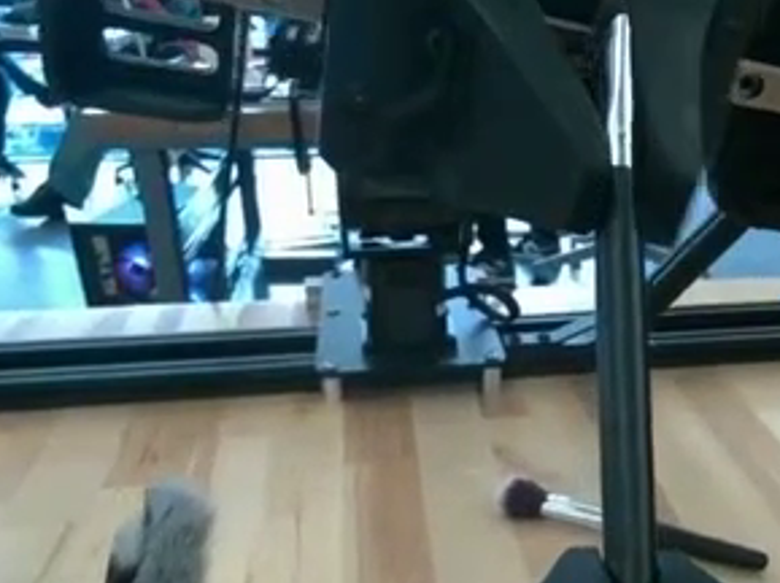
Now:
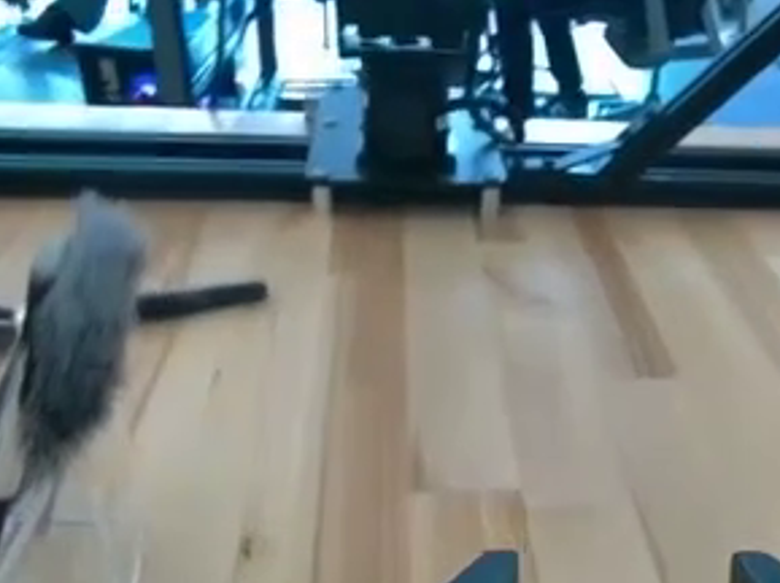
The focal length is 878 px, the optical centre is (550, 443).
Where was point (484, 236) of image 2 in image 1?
[488, 412]
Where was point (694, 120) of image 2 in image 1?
[678, 289]
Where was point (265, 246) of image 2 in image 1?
[281, 441]
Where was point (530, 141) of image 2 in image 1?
[524, 315]
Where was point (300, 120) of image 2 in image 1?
[303, 306]
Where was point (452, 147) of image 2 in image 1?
[451, 328]
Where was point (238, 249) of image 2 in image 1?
[256, 446]
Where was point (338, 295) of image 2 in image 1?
[357, 487]
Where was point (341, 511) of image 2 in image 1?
out of view
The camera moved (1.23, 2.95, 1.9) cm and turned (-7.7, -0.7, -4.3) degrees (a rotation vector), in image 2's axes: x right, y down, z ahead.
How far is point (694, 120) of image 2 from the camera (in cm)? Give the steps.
Same point in image 1: (678, 289)
Lens distortion: small
Corrected for the turn = (678, 289) rotated by (7.7, 0.7, 4.3) degrees = (709, 174)
Parallax in y = 174 − 120 = 54 px
Pixels from centre = 174 − 443 = -269 px
Depth = (focal length × move down − pixels from centre × move ahead) / parallax = (878 × 2.95 − (-269) × 1.9) / 54 = (2590.1 − (-511.1)) / 54 = 3101.2 / 54 = 57.4 cm
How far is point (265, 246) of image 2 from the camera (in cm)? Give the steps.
Same point in image 1: (281, 441)
Lens distortion: small
Corrected for the turn = (281, 441) rotated by (7.7, 0.7, 4.3) degrees = (295, 303)
Parallax in y = 303 − 246 = 57 px
Pixels from centre = 303 − 443 = -140 px
Depth = (focal length × move down − pixels from centre × move ahead) / parallax = (878 × 2.95 − (-140) × 1.9) / 57 = (2590.1 − (-266)) / 57 = 2856.1 / 57 = 50.1 cm
